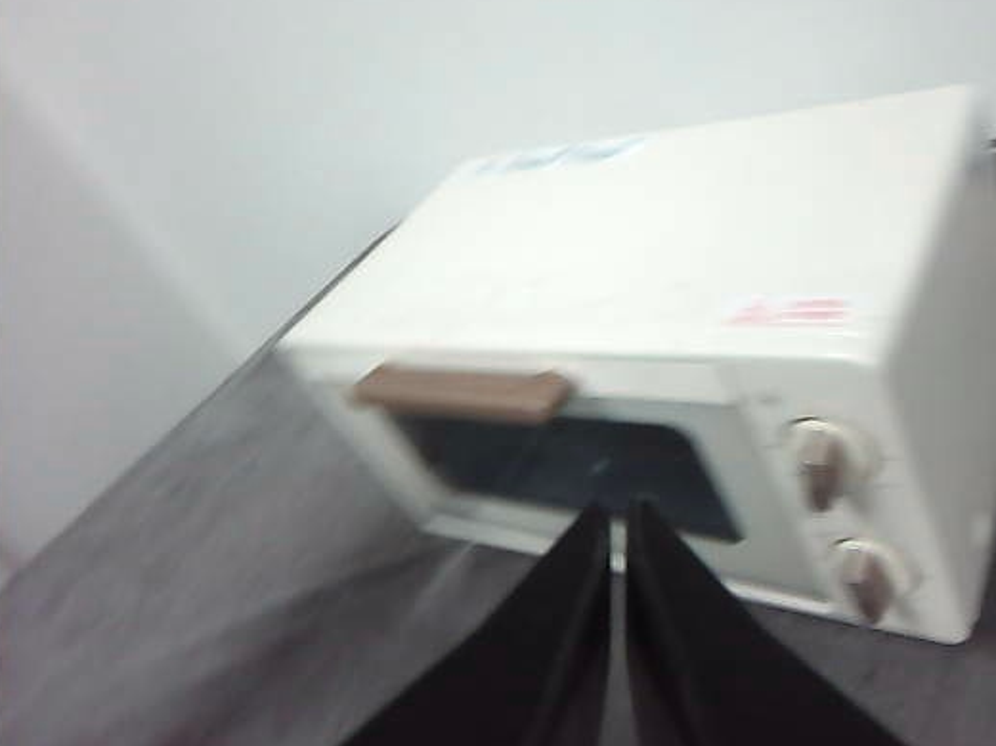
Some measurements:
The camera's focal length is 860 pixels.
Prompt: Fingertips to the beige handle: how far? Roughly is fine. Say it as you would aloud.
Response: thirty-two centimetres

